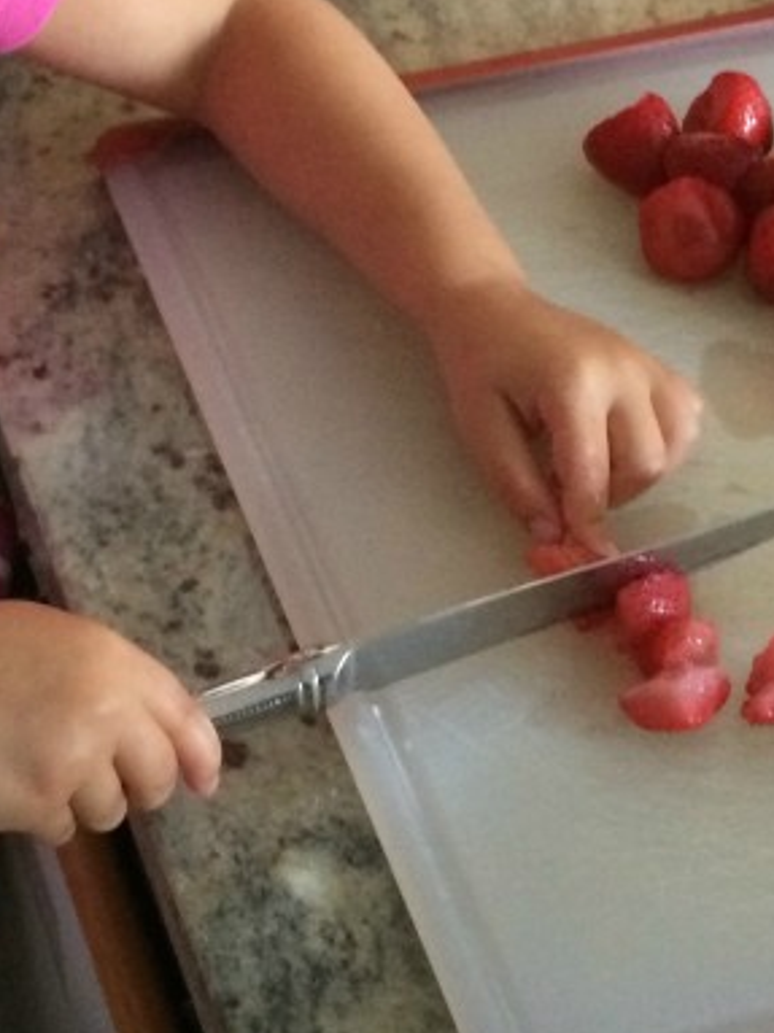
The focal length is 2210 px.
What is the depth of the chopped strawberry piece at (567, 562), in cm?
67.4
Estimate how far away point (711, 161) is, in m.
0.769
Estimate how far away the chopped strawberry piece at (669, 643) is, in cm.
63.5
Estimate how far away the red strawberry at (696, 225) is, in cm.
75.4
